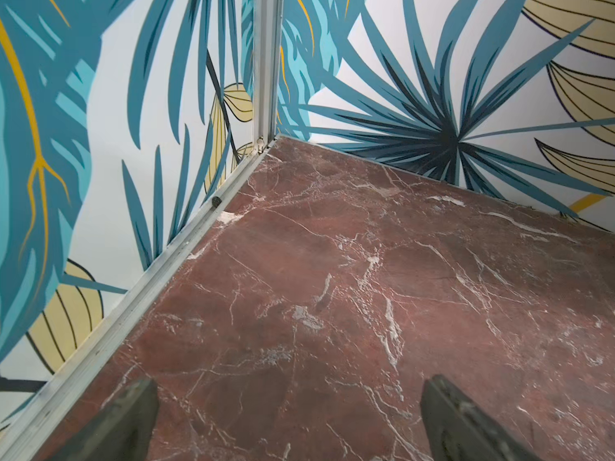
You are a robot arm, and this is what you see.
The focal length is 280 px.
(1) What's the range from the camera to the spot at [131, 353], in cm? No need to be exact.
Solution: Approximately 22 centimeters.
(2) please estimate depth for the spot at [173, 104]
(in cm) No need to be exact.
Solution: Approximately 29 centimeters.
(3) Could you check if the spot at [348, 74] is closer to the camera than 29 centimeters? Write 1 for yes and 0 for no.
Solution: 0
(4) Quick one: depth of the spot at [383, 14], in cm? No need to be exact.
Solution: 38 centimeters from the camera.
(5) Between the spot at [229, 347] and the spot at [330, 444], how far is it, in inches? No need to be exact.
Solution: About 4 inches apart.
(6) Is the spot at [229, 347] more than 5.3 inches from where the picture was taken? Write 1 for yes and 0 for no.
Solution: 1
